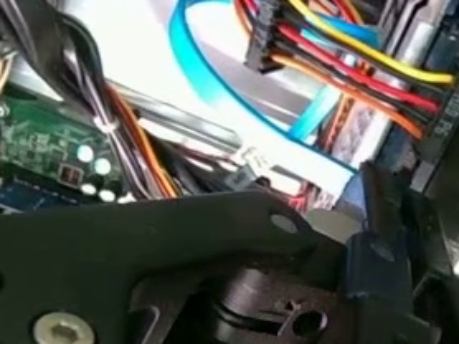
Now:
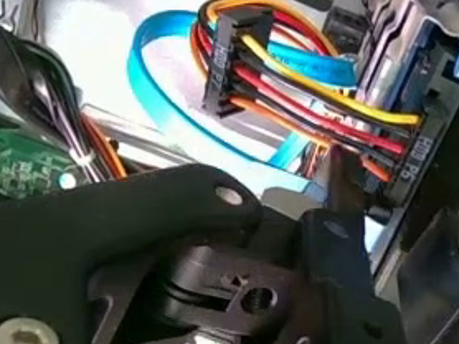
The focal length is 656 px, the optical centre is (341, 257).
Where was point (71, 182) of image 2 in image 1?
[89, 154]
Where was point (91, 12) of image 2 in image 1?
out of view
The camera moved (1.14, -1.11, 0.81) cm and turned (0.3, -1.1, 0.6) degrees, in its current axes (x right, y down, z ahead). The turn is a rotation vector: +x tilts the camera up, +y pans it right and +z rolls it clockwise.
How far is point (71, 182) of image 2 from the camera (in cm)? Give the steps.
In image 1: (89, 154)
Lens distortion: small
Corrected for the turn = (89, 154) rotated by (-0.3, 1.1, -0.6) degrees = (103, 161)
Disparity in x = 103 - 71 = 32 px
Pixels from centre = 103 - 341 = -238 px
Depth = (focal length × move right - pixels from centre × move ahead) / disparity = (656 × 1.14 - (-238) × 0.81) / 32 = (747.84 - (-192.78)) / 32 = 940.62 / 32 = 29.4 cm
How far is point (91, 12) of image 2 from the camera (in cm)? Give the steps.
In image 1: out of view, so can't triangulate
Depth by eye ≈ 28.7 cm
